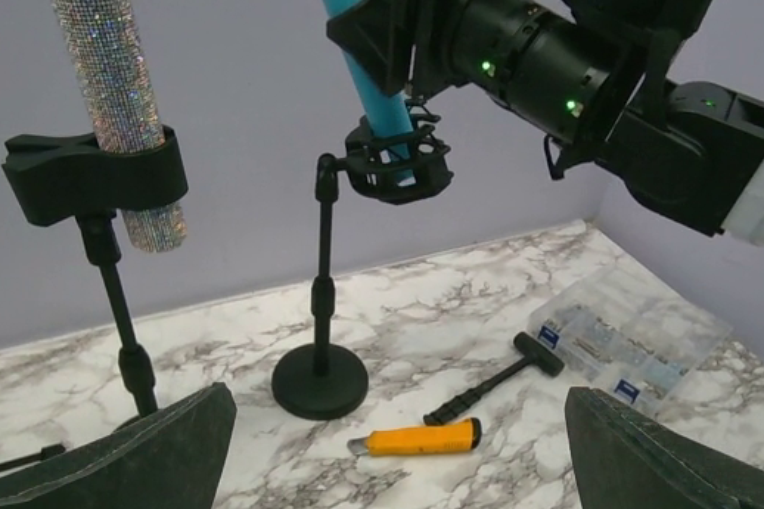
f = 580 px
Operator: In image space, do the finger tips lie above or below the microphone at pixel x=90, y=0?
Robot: The finger tips appear below the microphone at pixel x=90, y=0 in the photo.
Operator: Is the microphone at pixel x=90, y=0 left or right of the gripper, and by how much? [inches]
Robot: 6.8 in left or so.
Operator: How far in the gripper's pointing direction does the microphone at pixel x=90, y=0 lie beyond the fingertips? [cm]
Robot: About 24.9 cm, forward only.
